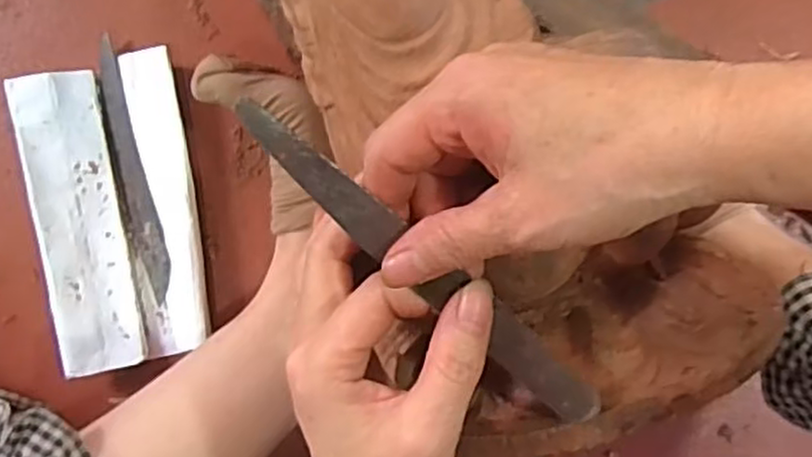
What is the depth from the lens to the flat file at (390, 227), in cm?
26.4
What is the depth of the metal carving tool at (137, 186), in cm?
50.5
